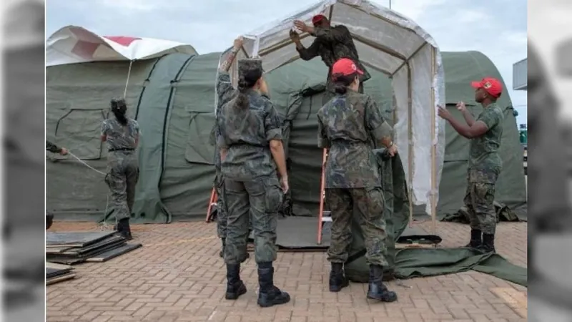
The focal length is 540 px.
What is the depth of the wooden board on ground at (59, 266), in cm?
552.0
